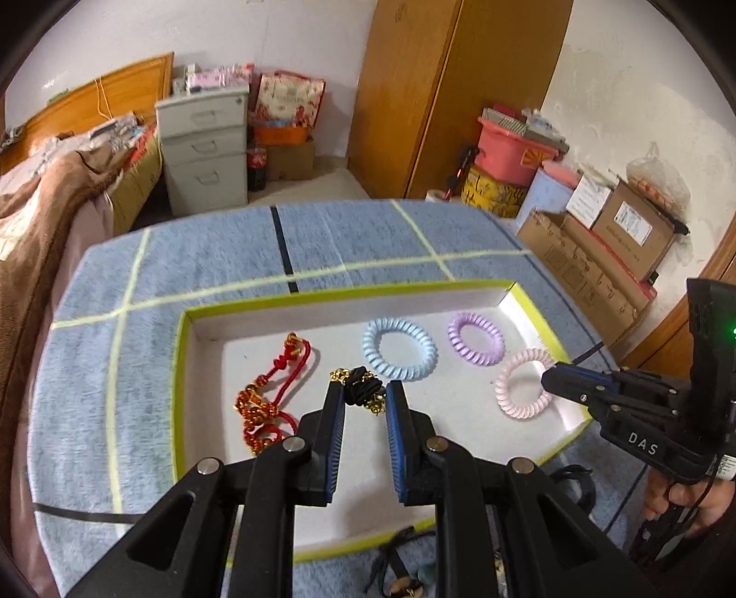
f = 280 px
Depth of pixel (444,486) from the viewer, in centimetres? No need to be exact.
6 centimetres
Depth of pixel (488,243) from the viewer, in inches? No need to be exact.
13 inches
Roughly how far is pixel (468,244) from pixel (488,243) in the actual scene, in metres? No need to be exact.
0.04 metres
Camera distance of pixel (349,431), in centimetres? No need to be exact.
16 centimetres
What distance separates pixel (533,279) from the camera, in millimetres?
309 millimetres
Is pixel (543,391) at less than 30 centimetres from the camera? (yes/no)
yes
